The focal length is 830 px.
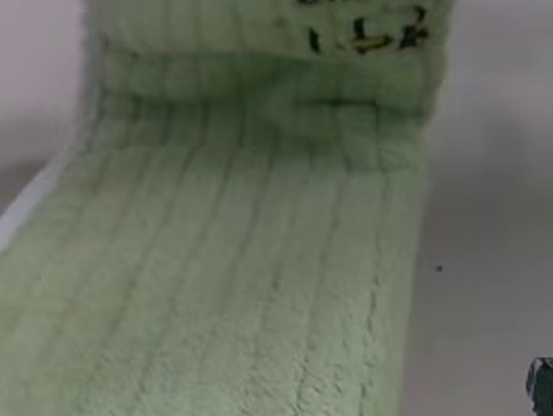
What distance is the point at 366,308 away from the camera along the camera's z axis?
18.7 cm

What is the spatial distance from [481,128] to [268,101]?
65 millimetres

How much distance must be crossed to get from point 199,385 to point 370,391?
3.4 centimetres

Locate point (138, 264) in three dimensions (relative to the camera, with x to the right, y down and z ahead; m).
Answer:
(-0.034, 0.014, 0.201)

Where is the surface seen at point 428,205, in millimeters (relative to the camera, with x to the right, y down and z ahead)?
(39, 0, 226)

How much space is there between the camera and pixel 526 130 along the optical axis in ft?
0.856

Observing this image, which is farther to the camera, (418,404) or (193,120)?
(193,120)

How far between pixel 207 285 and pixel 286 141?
0.219 feet

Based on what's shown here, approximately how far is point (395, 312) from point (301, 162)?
0.215ft

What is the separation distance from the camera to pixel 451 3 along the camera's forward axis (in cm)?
23.2

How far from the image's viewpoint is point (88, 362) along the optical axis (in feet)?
0.554

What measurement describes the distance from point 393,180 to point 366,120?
0.023 metres

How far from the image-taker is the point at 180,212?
220mm

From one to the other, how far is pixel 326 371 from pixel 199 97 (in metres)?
0.109

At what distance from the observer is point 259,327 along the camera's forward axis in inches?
7.09

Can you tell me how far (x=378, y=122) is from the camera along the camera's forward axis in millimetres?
247

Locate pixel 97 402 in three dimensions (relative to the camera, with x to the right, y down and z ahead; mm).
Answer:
(-36, 39, 159)

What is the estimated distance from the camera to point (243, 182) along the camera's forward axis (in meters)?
0.231

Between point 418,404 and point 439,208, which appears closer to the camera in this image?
point 418,404

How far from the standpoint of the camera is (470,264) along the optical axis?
0.672 feet
